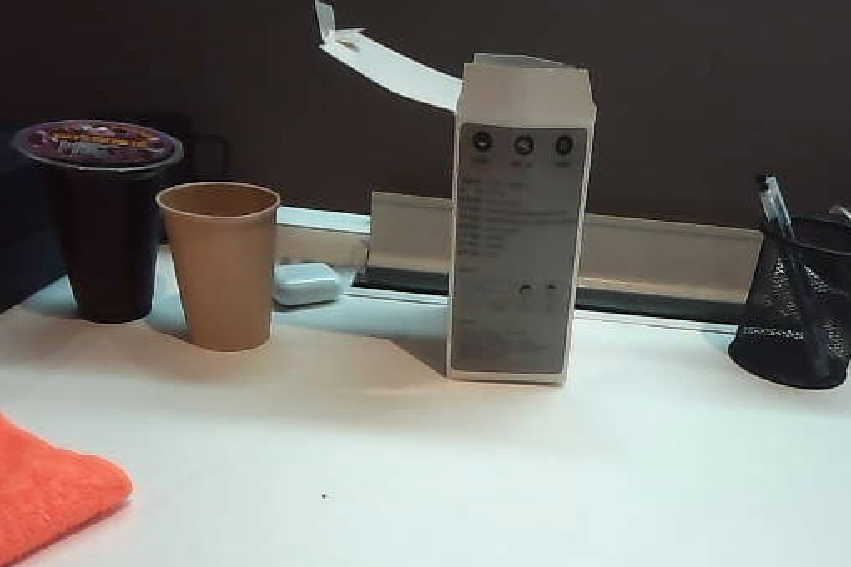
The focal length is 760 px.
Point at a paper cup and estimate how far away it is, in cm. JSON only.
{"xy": [222, 264], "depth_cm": 46.6}
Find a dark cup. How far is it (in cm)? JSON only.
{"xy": [102, 215], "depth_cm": 46.7}
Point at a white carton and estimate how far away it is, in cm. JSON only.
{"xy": [514, 215], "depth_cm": 44.2}
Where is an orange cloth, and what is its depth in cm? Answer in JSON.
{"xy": [2, 482], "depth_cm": 34.0}
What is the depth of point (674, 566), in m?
0.352
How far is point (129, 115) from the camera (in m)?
0.677
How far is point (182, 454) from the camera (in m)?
0.394
